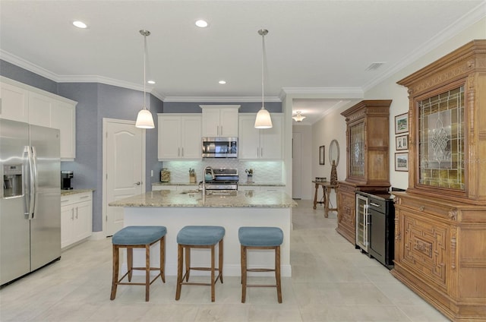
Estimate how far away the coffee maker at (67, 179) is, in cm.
437.9
